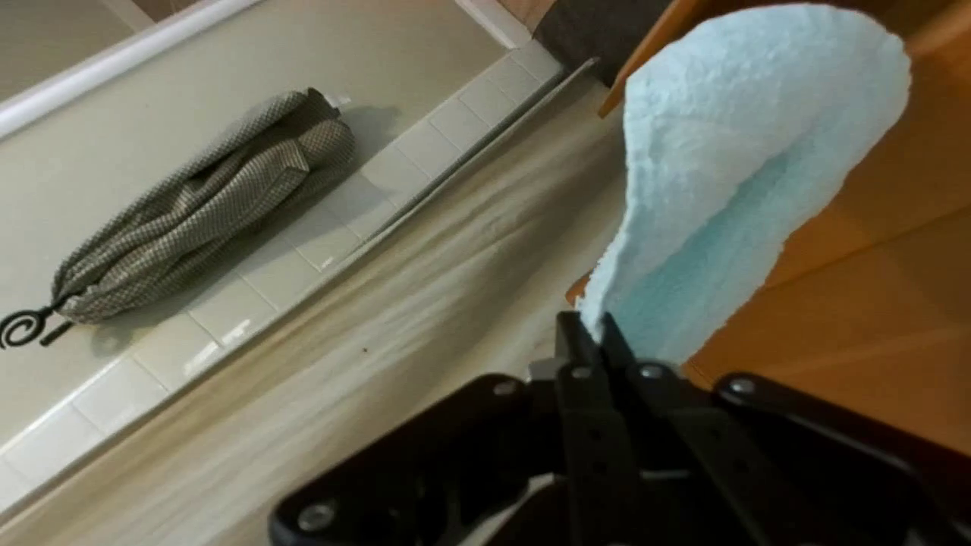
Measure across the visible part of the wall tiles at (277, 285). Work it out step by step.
Actual size ≈ 14.1 cm
Edges: (252, 253), (293, 305)
Size in the image = √((293 - 252)² + (305 - 253)²) = 66 px
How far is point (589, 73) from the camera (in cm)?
141.2
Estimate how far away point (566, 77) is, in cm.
149.7
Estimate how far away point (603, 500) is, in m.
0.08
